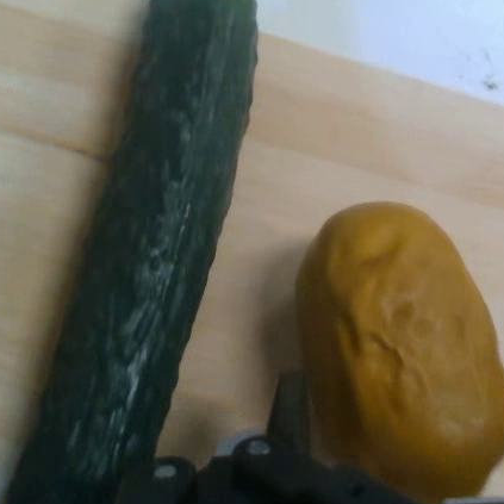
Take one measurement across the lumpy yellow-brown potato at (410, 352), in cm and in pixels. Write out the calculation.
True span ~ 5.8 cm
Edges: (303, 367), (496, 341)
Span in the image = sqrt((496 - 303)**2 + (367 - 341)**2) = 195 px
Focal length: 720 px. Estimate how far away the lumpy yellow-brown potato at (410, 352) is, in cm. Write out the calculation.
Depth = focal length * true span / span in the image = 720 * 5.8 / 195 = 21.4 cm
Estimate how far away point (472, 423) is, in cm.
20.0
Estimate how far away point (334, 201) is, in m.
0.267
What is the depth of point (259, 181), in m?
0.262
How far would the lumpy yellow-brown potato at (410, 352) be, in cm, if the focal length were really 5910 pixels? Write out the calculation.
Depth = focal length * true span / span in the image = 5910 * 5.8 / 195 = 175.8 cm
